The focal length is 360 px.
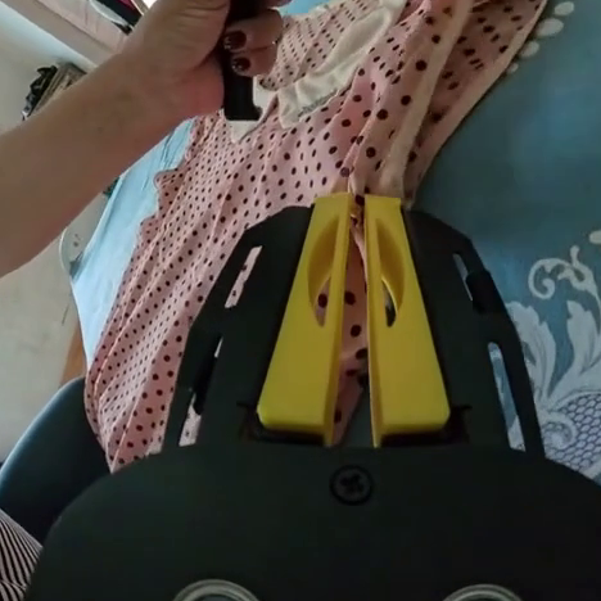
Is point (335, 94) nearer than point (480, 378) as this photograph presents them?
No

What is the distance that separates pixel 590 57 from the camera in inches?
5.50

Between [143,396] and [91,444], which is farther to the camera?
[91,444]

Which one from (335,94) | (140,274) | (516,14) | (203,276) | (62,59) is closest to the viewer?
(516,14)

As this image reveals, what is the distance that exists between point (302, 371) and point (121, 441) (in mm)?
513

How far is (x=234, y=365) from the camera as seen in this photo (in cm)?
7.5

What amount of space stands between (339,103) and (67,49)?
112.53 inches

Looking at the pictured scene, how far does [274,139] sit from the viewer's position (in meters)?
0.385

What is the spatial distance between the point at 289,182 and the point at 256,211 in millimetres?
55

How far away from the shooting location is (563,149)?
0.152 metres

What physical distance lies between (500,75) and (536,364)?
197 millimetres

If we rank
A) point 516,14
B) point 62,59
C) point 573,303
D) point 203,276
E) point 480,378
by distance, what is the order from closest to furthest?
point 480,378 → point 573,303 → point 516,14 → point 203,276 → point 62,59

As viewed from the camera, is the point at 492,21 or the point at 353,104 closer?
the point at 492,21

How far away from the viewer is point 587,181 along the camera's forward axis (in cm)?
13.9

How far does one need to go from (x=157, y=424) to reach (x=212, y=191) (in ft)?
1.026

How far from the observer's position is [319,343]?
0.077 metres

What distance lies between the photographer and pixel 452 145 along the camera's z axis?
21.5 cm

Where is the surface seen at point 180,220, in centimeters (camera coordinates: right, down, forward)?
(-19.8, -12.2, 56.4)

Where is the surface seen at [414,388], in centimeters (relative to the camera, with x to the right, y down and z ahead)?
(2.2, 1.8, 6.9)

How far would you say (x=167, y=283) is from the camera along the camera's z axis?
0.514 m

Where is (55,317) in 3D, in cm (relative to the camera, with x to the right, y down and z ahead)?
(-259.6, 32.0, 344.9)

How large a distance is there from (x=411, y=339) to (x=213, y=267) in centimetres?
35.4

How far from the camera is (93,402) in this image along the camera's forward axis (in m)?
0.612
